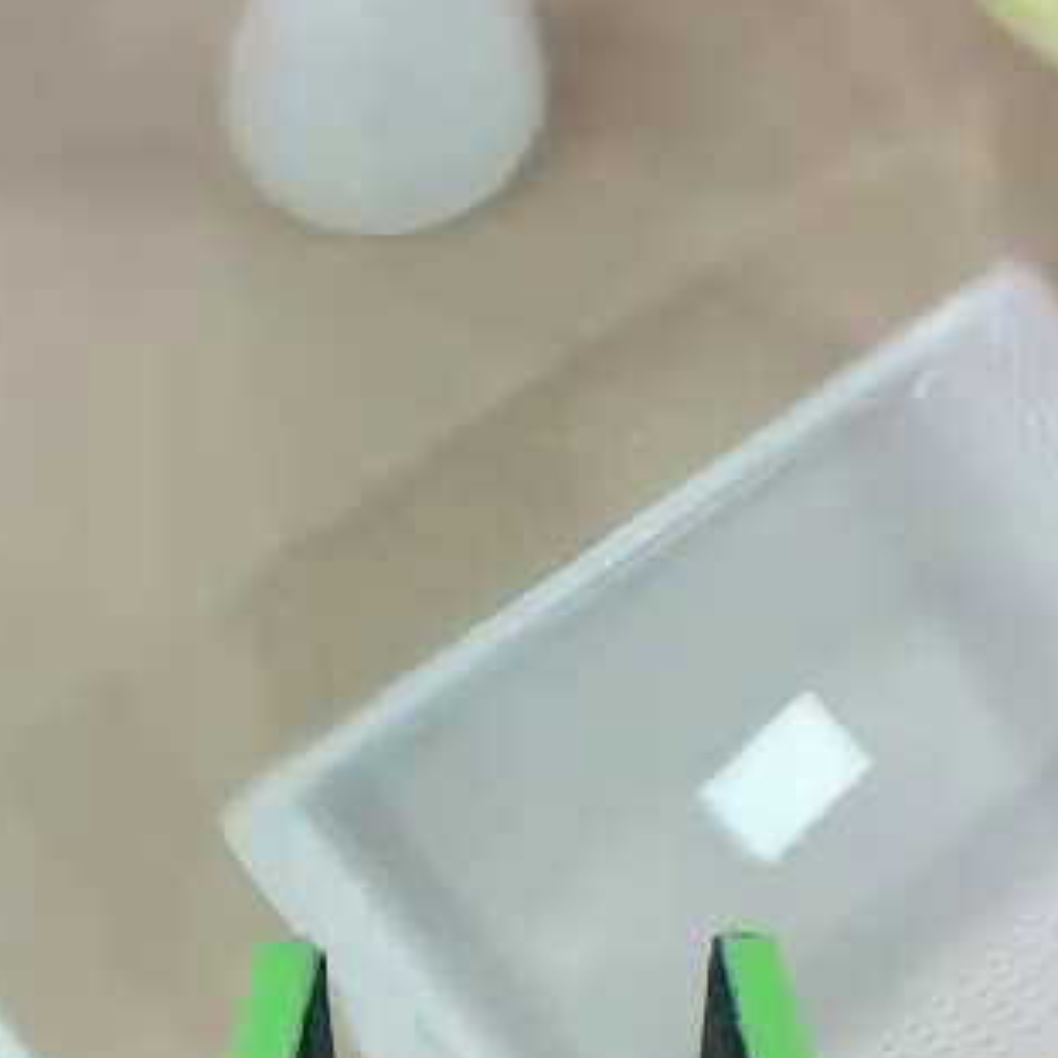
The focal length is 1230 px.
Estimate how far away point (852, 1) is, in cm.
40.2
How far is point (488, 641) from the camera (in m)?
0.376
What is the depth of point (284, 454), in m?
0.390
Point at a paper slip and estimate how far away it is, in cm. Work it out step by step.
Pixel: (777, 777)
Edges: (729, 835), (837, 726)
Size in pixels = √((837 - 729)² + (835 - 726)²) = 153 px
Actual size ≈ 5.3 cm
Depth = focal length × actual size / size in pixels = 1230 × 5.3 / 153 = 42.6 cm
